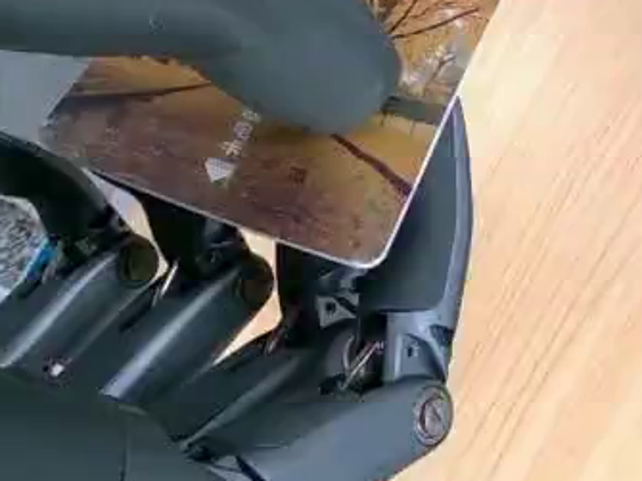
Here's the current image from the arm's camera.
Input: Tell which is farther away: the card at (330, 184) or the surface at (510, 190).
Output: The surface at (510, 190)
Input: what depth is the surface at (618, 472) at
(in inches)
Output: ~12 inches
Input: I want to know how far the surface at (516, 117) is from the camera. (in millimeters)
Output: ~275 millimeters
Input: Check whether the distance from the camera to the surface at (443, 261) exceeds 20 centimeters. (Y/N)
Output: N
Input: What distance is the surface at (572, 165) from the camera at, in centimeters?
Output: ~28 centimeters
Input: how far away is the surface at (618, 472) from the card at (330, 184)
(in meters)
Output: ~0.24 meters
